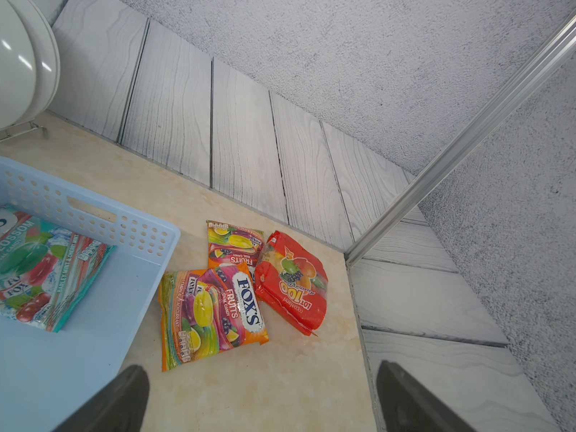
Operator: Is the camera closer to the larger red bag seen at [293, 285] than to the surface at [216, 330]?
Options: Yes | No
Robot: No
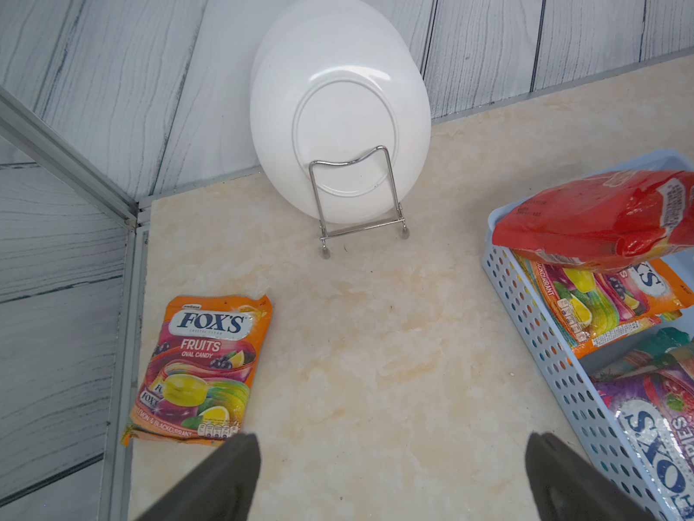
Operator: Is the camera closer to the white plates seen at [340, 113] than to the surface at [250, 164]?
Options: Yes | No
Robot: Yes
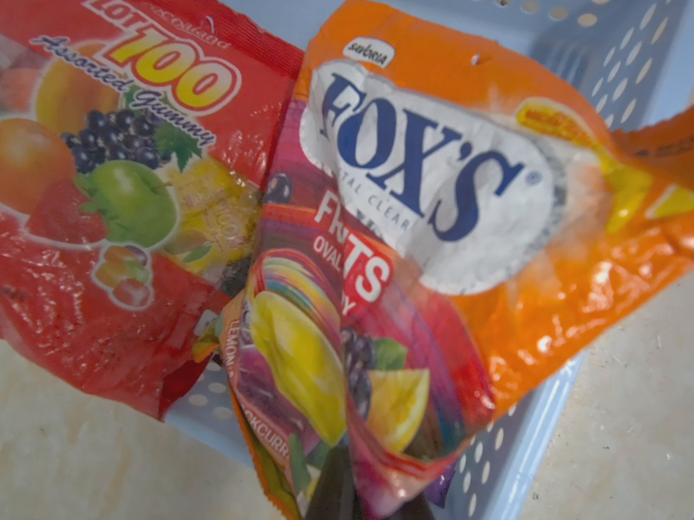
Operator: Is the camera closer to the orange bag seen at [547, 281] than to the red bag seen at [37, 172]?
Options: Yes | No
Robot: Yes
